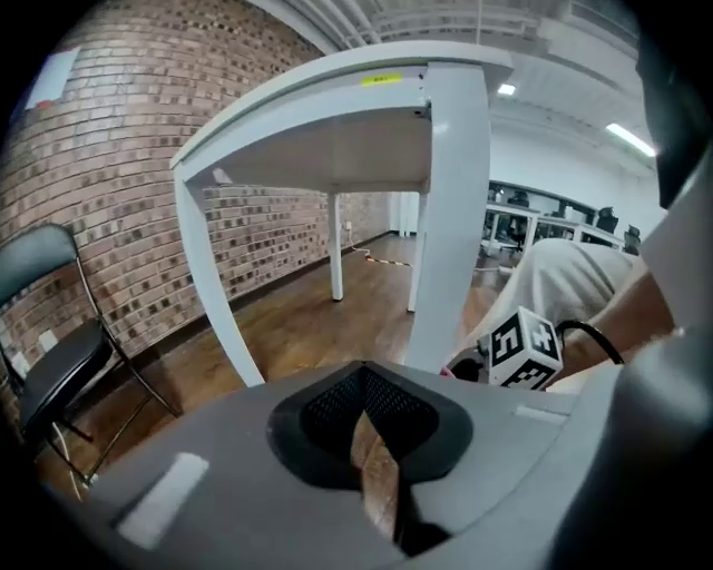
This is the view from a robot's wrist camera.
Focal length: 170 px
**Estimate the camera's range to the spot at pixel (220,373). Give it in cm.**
55.1cm

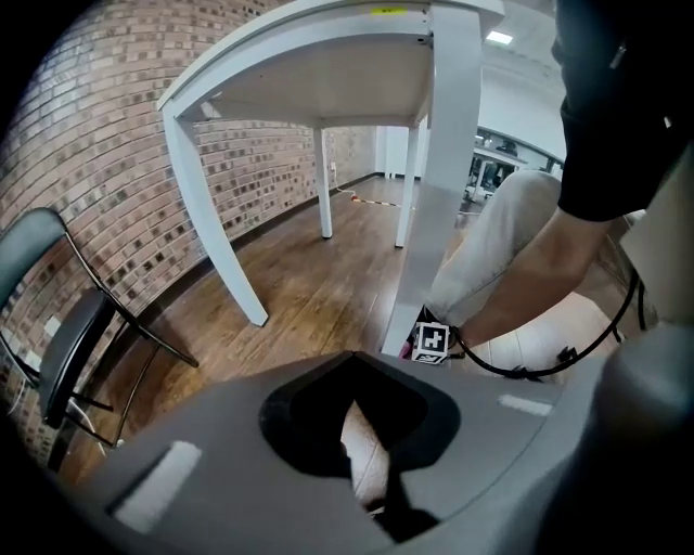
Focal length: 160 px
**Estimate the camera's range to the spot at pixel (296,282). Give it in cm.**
79.6cm

